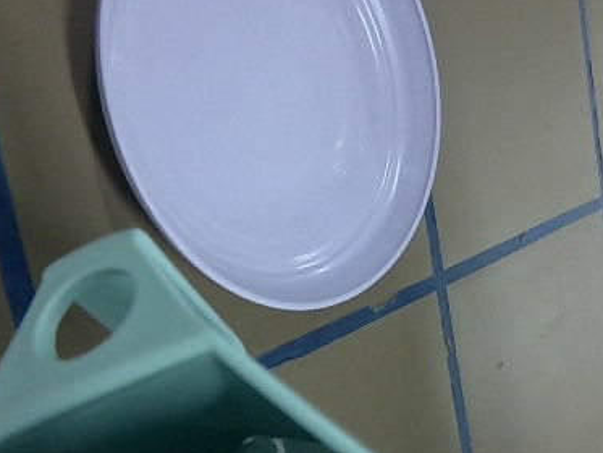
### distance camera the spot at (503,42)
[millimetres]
It's 505 mm away.

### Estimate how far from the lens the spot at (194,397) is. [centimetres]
14.4 cm, roughly.

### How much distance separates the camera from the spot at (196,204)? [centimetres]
That's 31.0 cm.

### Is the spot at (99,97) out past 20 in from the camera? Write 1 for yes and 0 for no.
0

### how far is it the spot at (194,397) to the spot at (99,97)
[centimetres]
Somewhere around 17.8 cm.

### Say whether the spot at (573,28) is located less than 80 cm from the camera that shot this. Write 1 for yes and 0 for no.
1

